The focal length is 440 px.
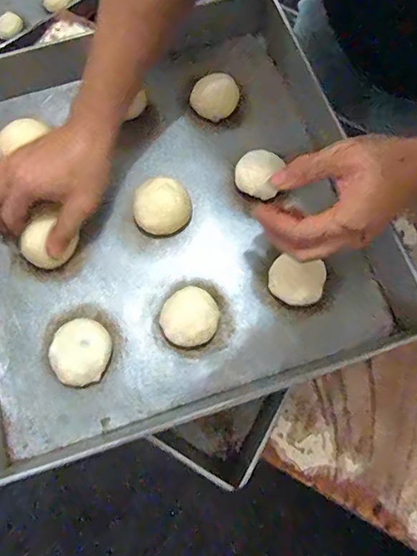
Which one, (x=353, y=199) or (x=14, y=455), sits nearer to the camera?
(x=353, y=199)

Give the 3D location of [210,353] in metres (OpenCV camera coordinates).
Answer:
(0.001, 0.074, 0.450)

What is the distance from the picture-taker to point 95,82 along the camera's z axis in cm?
38.6

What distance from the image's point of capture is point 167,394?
0.439m

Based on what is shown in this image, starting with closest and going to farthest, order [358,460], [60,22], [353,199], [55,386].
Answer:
1. [353,199]
2. [55,386]
3. [358,460]
4. [60,22]

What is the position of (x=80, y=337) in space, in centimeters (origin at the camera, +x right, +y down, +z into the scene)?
(-12.3, 5.7, 42.5)

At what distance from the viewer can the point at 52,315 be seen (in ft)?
1.487

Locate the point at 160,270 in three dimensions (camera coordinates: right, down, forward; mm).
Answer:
(-52, -8, 473)

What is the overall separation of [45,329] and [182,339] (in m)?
0.143

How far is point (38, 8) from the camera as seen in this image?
88.8cm

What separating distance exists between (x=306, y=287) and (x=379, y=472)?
0.700 ft

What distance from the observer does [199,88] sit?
502 millimetres

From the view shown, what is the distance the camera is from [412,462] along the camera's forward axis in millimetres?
494

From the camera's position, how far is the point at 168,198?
45.8 cm

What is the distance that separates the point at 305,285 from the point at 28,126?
347 millimetres

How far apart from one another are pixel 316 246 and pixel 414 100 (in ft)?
0.818

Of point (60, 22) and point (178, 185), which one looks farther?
point (60, 22)

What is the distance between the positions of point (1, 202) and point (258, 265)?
0.265 metres

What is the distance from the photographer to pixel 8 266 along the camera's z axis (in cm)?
45.9

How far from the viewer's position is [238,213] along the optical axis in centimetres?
49.3

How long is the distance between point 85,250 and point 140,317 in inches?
3.66

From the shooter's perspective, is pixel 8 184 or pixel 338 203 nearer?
pixel 338 203

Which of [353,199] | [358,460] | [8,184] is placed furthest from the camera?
[358,460]
